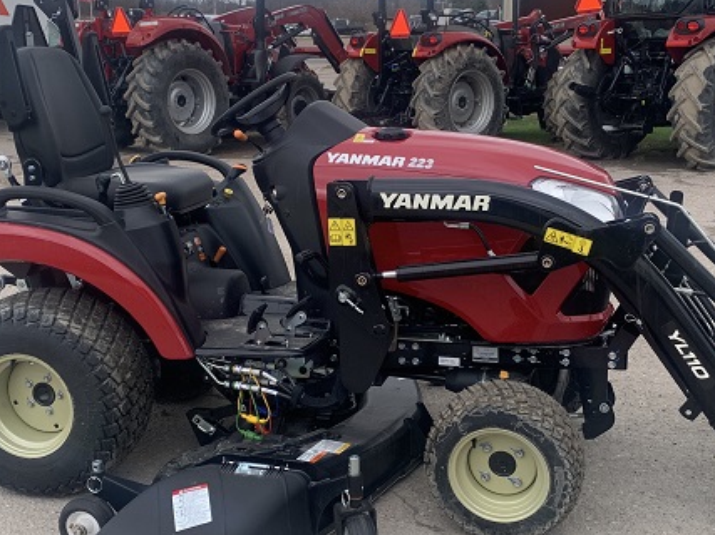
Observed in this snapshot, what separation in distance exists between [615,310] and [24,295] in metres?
2.02

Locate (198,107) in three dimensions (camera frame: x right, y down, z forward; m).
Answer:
(-1.84, -1.86, 11.77)

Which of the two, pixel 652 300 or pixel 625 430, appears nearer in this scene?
pixel 652 300

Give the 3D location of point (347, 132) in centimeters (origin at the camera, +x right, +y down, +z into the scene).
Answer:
(-3, -45, 340)

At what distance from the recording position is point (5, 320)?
3423mm

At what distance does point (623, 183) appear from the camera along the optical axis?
3326mm

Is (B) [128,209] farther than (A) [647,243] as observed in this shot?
Yes

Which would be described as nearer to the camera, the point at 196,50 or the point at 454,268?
the point at 454,268

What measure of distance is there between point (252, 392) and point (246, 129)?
2.94 feet

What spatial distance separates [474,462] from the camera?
316 centimetres

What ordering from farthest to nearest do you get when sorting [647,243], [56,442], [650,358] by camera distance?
1. [650,358]
2. [56,442]
3. [647,243]

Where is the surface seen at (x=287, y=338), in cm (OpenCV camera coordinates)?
(-24, 24, 340)

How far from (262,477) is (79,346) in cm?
79

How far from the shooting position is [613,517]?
3.30m

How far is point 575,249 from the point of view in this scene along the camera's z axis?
291 cm

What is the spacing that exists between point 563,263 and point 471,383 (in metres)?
0.56

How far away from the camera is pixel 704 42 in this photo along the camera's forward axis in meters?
9.84

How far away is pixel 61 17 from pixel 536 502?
2.68 meters

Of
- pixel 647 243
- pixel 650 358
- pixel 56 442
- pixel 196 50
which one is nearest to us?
pixel 647 243

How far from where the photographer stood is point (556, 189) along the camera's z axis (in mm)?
3050

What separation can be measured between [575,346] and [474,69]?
28.0 ft

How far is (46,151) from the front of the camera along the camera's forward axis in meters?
3.63

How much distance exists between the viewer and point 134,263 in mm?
3346
